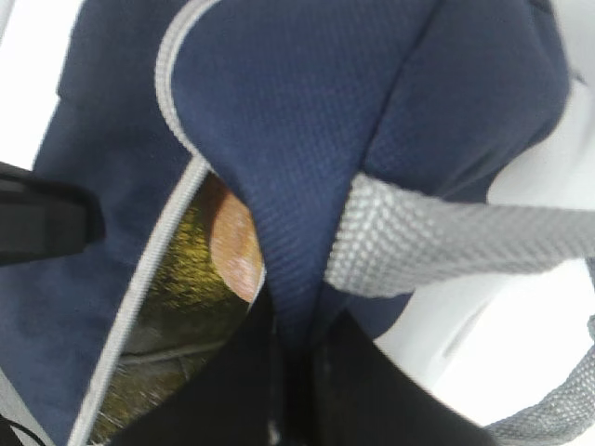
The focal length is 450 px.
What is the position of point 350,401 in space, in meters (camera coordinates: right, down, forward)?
(0.007, 0.028, 0.065)

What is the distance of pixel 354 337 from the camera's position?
0.09 m

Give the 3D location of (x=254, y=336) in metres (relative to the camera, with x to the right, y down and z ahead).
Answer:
(-0.008, 0.024, 0.085)

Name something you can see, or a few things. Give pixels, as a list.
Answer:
- bread (233, 243)

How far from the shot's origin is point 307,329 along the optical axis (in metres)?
0.09

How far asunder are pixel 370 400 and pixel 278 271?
0.03m

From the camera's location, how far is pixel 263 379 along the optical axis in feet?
0.23

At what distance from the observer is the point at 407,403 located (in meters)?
0.07

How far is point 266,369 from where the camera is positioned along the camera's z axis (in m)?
0.07

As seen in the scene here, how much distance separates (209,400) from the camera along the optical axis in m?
0.07

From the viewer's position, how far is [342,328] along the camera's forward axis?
0.09 m

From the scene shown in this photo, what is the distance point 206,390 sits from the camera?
0.07 meters
